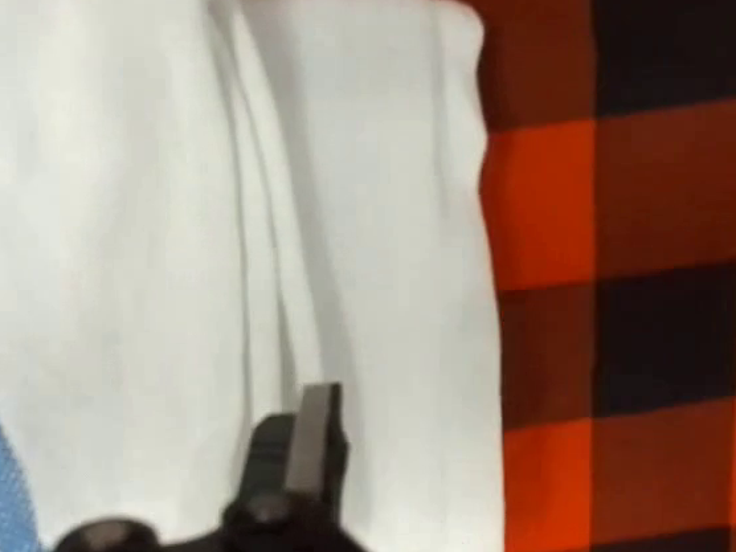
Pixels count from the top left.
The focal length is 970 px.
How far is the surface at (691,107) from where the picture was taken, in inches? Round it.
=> I'd say 9 inches.
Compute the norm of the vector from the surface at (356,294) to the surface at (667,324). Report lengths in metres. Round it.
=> Approximately 0.08 metres.
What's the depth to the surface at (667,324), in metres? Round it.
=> Roughly 0.25 metres from the viewpoint.
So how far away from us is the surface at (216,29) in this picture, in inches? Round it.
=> Roughly 8 inches from the viewpoint.
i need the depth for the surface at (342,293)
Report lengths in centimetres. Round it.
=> 23 centimetres or so.
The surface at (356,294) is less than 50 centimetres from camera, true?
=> Yep.
